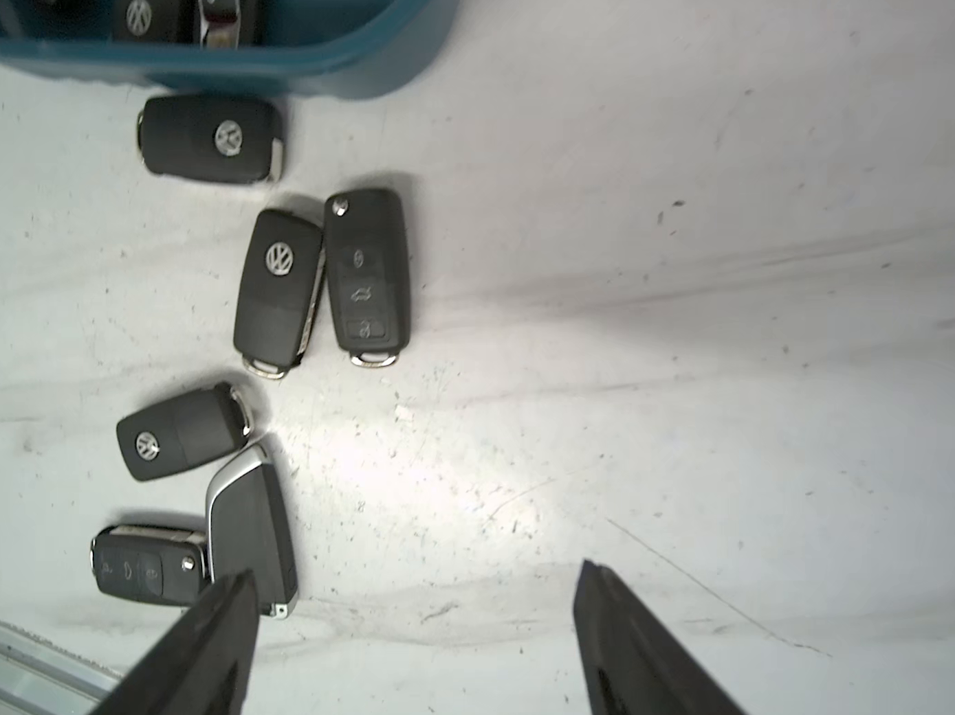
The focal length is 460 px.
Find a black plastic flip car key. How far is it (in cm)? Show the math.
Location: (190, 428)
Endpoints: (121, 453), (249, 411)
Size in the image = sqrt((249 - 121)^2 + (453 - 411)^2) = 135 px
Real size ≈ 6.6 cm
Depth = focal length * real size / size in the image = 460 * 6.6 / 135 = 22.5 cm
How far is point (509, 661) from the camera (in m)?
0.211
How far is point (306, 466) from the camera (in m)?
0.221
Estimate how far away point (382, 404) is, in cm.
21.0
